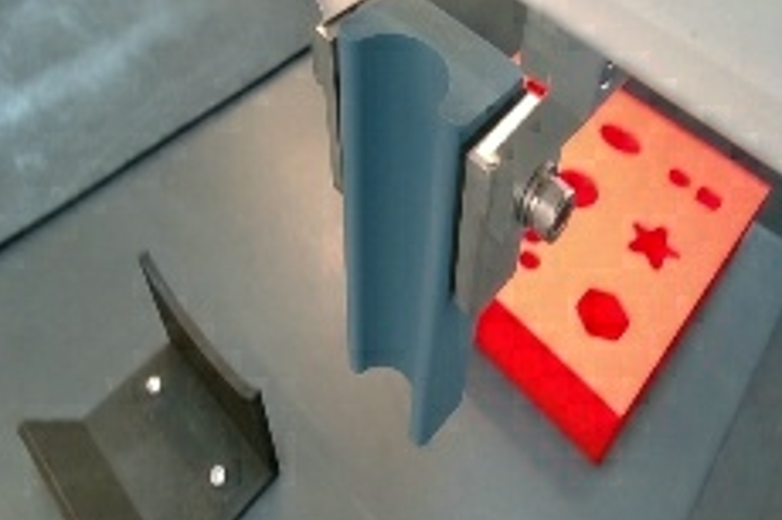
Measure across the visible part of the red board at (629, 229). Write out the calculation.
True size ~ 23.0 cm
Opposite edges: (527, 393), (688, 137)
Apparent size = sqrt((688 - 527)**2 + (393 - 137)**2) = 302 px
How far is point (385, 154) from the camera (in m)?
0.14
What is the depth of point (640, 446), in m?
0.36
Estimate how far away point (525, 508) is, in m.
0.34
